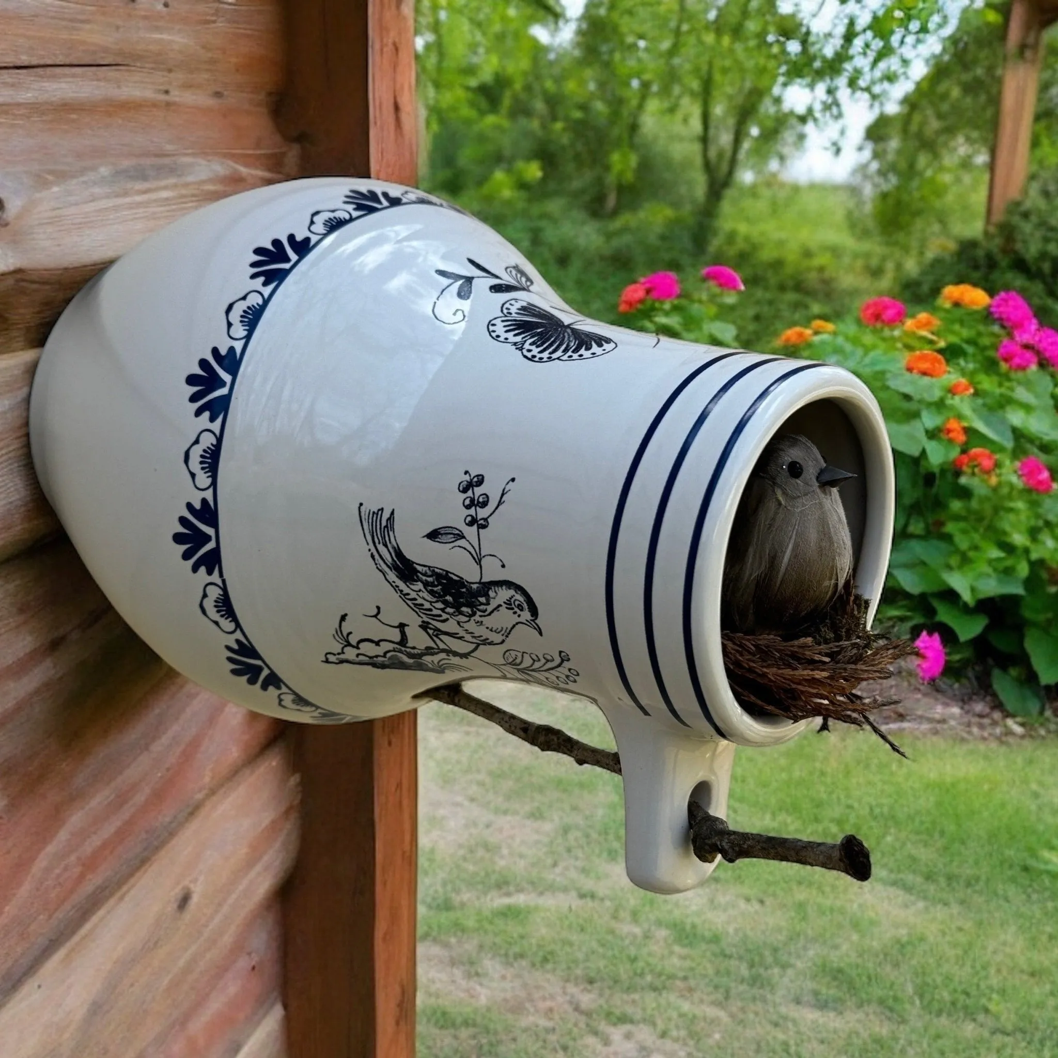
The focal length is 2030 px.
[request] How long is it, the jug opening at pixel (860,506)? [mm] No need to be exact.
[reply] Looks like 85 mm.
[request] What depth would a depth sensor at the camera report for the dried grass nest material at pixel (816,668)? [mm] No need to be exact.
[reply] I'd say 437 mm.
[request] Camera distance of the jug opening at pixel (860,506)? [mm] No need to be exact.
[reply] Roughly 473 mm from the viewpoint.
